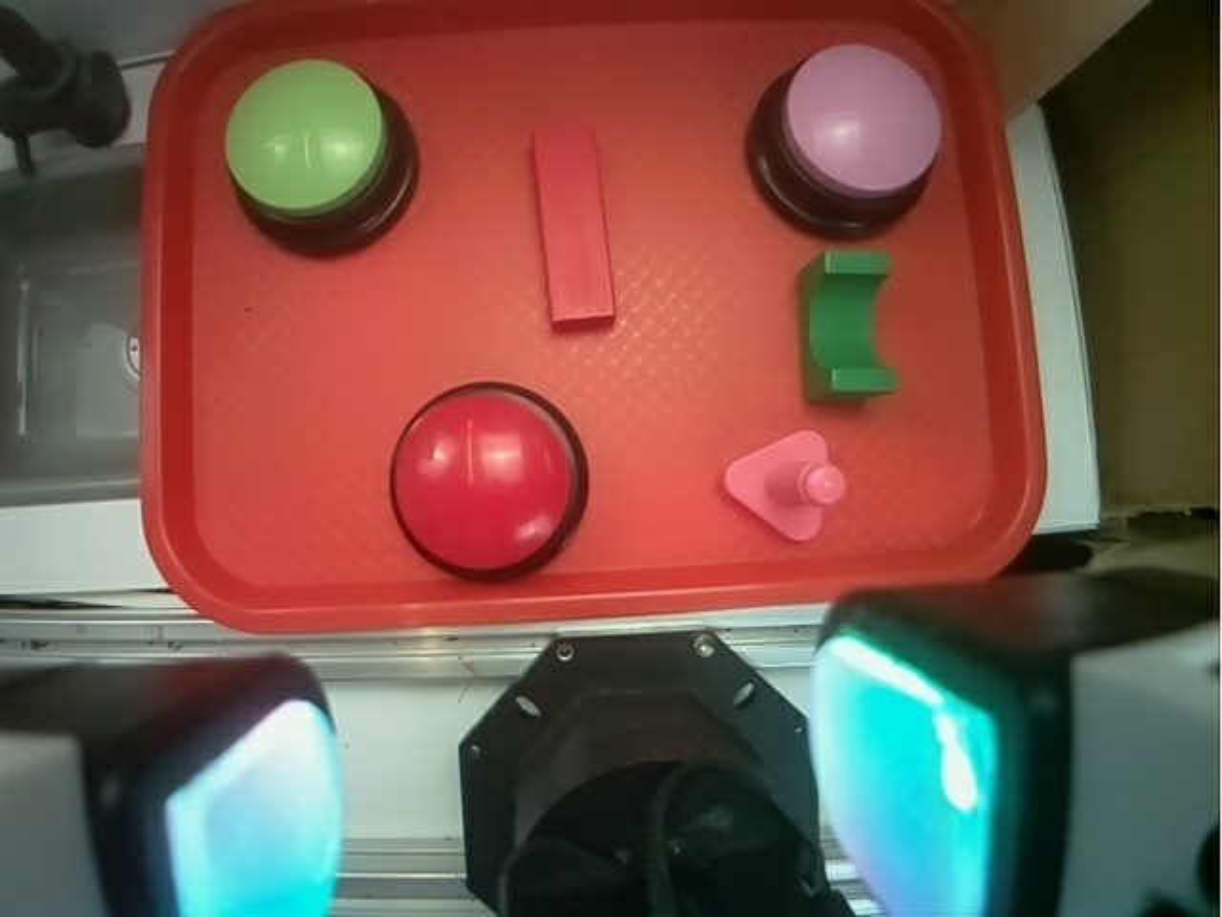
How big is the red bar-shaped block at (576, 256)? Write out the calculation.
Real size: about 9.4 cm
Endpoints: (562, 129), (584, 326)
Size in the image = sqrt((584 - 562)^2 + (326 - 129)^2) = 198 px
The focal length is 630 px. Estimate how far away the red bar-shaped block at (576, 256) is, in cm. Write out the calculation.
Distance = focal length * real size / size in the image = 630 * 9.4 / 198 = 29.9 cm
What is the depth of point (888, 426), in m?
0.291
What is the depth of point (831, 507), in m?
0.289
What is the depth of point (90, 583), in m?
0.291
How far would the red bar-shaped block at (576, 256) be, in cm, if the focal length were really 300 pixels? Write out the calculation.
Distance = focal length * real size / size in the image = 300 * 9.4 / 198 = 14.2 cm
